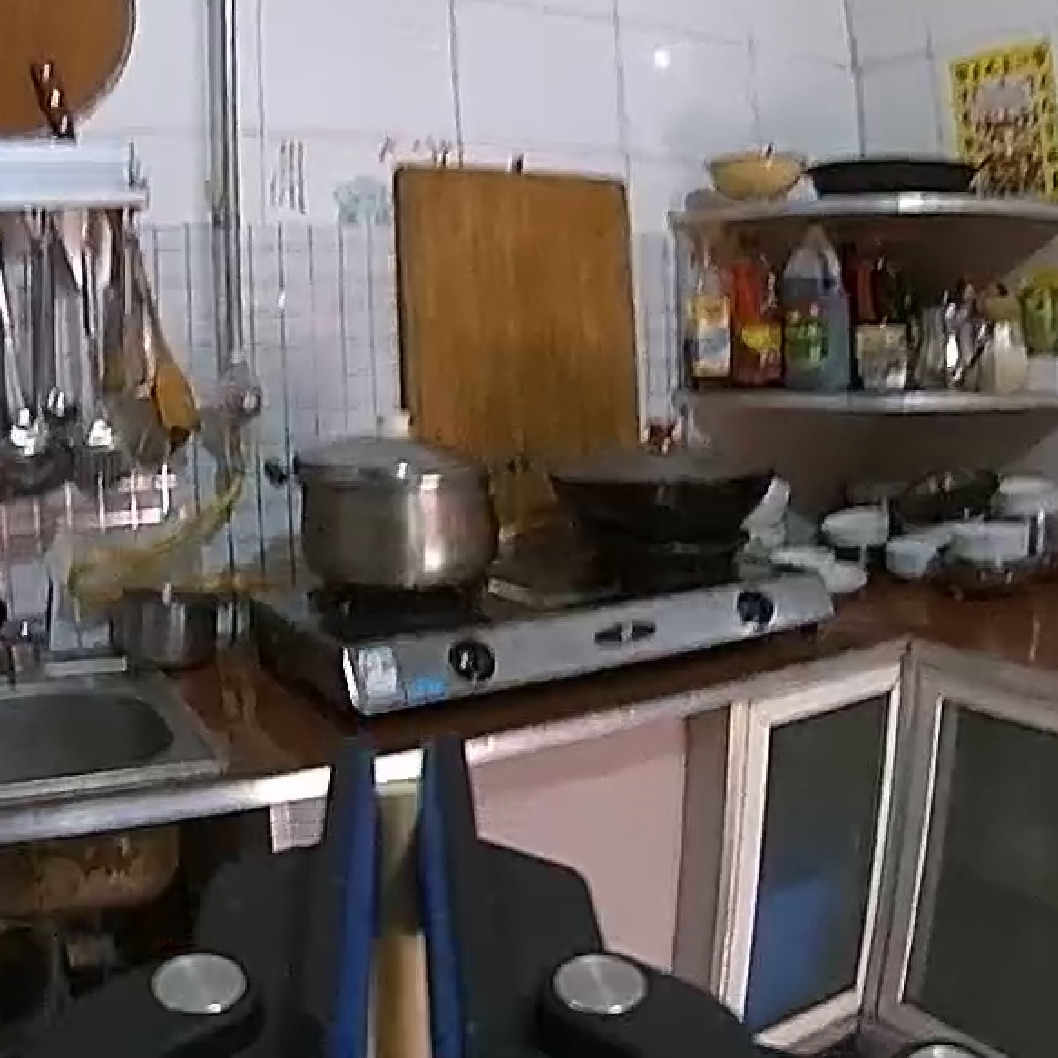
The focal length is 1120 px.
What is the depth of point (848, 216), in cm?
173.3
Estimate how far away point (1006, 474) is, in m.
1.818
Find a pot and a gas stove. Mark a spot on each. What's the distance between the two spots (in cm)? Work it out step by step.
Pot: at (391, 516), depth ≈ 129.5 cm
Gas stove: at (552, 614), depth ≈ 130.2 cm
Gap in the image plane ≈ 22.3 cm
Depth gap = 130.2 - 129.5 = 0.7 cm
Total distance = √(gap in the image plane² + depth gap²) = √(22.3² + 0.7²) = 22.3 cm
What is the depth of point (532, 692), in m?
1.263
